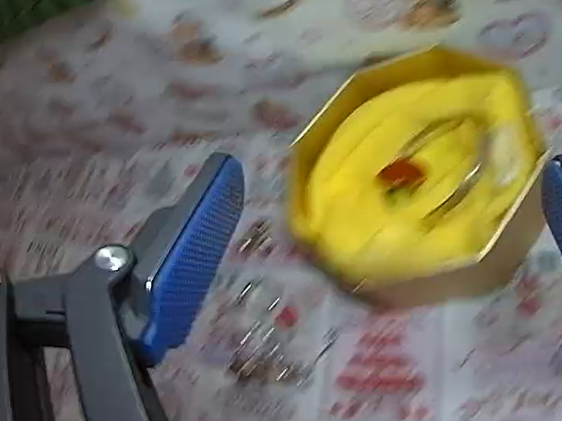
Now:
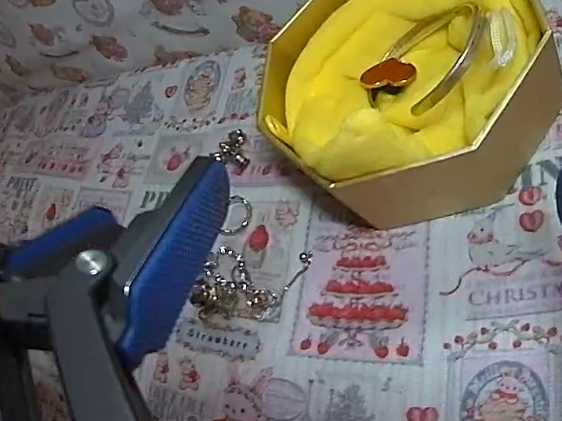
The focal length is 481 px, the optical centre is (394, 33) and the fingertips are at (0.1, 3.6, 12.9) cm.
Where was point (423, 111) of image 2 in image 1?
[437, 216]
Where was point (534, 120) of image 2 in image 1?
[534, 222]
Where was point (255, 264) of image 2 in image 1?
[286, 339]
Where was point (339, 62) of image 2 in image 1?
[357, 160]
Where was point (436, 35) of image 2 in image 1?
[445, 137]
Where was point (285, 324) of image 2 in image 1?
[316, 391]
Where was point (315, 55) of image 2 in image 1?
[335, 155]
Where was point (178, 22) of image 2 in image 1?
[198, 108]
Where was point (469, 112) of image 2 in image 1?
[477, 215]
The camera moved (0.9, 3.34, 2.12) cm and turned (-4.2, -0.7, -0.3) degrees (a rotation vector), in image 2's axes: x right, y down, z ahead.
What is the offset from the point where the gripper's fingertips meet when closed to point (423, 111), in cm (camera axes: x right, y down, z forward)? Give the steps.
Same point in image 1: (437, 216)
Lens distortion: too large to triangulate
Depth by eye: about 16.7 cm
Right of the camera = (x - centre x) * depth / focal length = (423 - 394) * 16.7 / 481 = 1.0 cm
Down from the camera = (y - centre y) * depth / focal length = (111 - 33) * 16.7 / 481 = 2.7 cm
Offset = (right, down, depth) - fingertips = (1.0, 2.7, 16.7) - (0.1, 3.6, 12.9) = (0.9, -0.9, 3.8) cm
Between the fingers? no
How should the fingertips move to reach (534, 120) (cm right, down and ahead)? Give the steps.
Same point in image 1: (534, 222)
Lens distortion: too large to triangulate
Depth by eye: about 16.2 cm
Right of the camera: about 4.9 cm
Down from the camera: about 3.0 cm
Offset = (right, down, depth) - fingertips = (4.9, 3.0, 16.2) - (0.1, 3.6, 12.9) = (4.8, -0.6, 3.3) cm
Between the fingers? no
